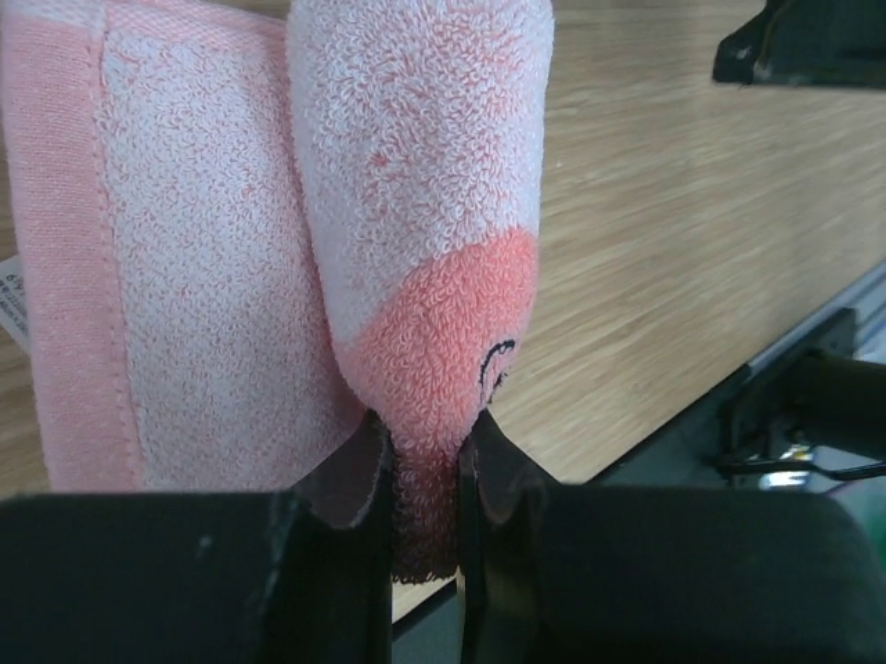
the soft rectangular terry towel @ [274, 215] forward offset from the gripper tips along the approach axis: 2 cm.
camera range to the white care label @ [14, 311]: 12 cm.
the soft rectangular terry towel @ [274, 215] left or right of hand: Left.
